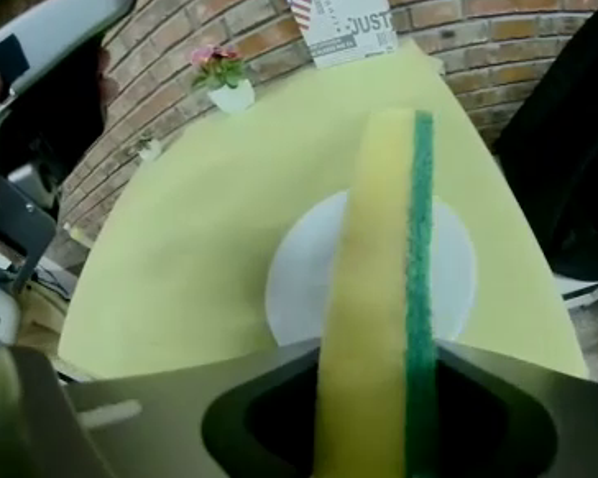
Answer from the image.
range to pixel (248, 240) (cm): 26.6
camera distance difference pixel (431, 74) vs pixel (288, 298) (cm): 9.1
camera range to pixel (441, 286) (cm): 13.2
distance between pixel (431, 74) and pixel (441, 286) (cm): 31.4
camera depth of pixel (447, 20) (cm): 33.6
